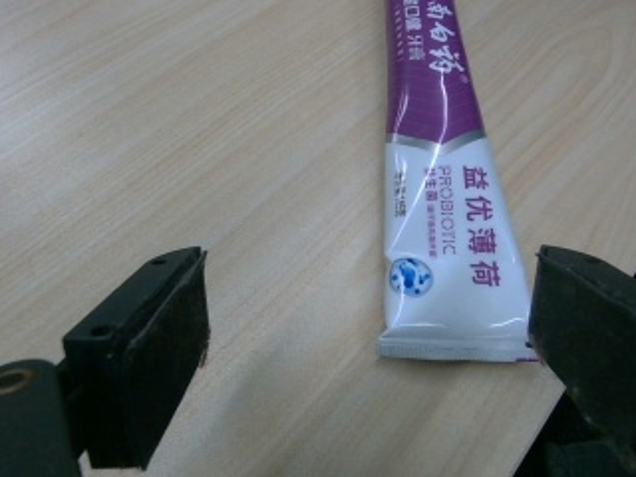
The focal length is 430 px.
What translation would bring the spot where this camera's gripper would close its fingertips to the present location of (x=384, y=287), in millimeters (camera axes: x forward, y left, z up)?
(23, -7, -8)

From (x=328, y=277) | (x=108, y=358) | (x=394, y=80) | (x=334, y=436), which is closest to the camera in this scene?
(x=108, y=358)

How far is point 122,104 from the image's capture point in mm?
177

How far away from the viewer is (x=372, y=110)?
173 mm

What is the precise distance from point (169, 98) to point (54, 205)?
0.061 m

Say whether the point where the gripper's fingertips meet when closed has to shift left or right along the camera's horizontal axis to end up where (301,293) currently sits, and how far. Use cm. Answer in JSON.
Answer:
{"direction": "left", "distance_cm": 2.0}

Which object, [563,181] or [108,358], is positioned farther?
[563,181]

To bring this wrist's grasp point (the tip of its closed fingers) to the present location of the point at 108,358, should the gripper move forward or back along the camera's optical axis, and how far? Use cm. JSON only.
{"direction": "back", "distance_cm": 5.2}

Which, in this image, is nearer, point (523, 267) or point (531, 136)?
point (523, 267)

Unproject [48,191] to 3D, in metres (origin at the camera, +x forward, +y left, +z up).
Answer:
(0.157, 0.096, 0.017)

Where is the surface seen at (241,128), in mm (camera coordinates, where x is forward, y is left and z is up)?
(170, 30, 43)

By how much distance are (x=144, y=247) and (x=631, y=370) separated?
13.4 centimetres

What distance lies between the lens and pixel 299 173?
158 millimetres

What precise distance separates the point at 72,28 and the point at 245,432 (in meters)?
0.194

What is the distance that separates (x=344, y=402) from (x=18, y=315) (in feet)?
0.335

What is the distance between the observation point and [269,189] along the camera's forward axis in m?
0.155

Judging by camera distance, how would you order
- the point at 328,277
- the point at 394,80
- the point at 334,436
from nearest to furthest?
the point at 334,436
the point at 328,277
the point at 394,80

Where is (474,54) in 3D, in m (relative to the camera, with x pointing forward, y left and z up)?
(0.188, -0.070, 0.082)

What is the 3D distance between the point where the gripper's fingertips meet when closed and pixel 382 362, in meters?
0.032

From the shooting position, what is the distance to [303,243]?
0.473 ft

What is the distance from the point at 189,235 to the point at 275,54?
9.4 centimetres

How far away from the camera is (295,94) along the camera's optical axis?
17.8 cm

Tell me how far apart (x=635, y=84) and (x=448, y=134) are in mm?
104

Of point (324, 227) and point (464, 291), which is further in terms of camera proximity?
point (324, 227)

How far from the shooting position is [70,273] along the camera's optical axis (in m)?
0.141

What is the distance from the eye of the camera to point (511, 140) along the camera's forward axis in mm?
164

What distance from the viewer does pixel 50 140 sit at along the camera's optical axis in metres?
0.168
